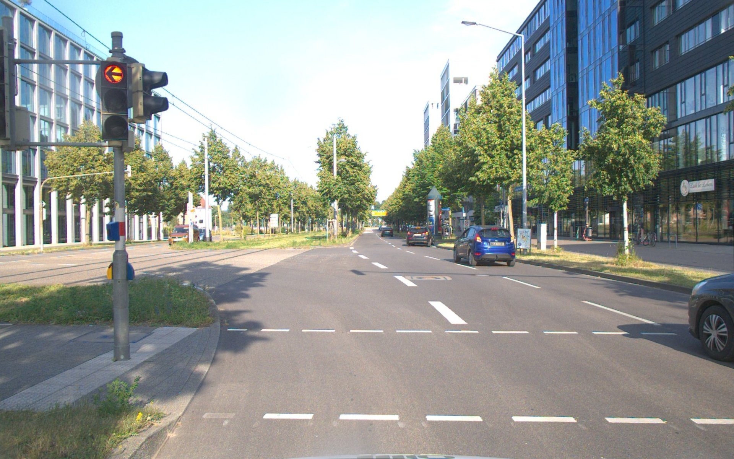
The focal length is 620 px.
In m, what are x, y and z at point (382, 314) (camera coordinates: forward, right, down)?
(10.58, 0.16, 1.45)

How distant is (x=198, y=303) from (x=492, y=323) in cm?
484

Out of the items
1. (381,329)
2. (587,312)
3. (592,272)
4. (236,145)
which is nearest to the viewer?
(381,329)

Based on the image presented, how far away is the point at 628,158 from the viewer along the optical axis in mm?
20338

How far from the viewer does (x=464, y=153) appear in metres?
39.3

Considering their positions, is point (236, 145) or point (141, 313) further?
point (236, 145)

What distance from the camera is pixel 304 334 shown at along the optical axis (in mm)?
8635

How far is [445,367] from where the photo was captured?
6666 millimetres

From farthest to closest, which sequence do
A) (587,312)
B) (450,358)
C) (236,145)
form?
(236,145) > (587,312) > (450,358)

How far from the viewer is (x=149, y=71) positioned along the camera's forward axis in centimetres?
671

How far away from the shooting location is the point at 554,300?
12425 mm

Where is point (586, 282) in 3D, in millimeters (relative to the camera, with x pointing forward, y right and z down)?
(16512, 5701, 1446)

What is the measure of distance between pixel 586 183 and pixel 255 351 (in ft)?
55.3

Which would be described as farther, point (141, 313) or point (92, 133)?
point (92, 133)

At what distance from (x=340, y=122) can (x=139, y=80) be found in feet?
175

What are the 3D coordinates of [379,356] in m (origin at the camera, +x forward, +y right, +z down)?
(7.25, 0.07, 1.46)

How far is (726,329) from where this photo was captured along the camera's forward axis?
7.19m

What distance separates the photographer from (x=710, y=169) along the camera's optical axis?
39.5m

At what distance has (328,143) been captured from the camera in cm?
5864

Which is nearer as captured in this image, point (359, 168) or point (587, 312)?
point (587, 312)

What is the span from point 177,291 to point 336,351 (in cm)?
477

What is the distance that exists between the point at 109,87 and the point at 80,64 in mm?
561

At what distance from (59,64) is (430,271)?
1422cm
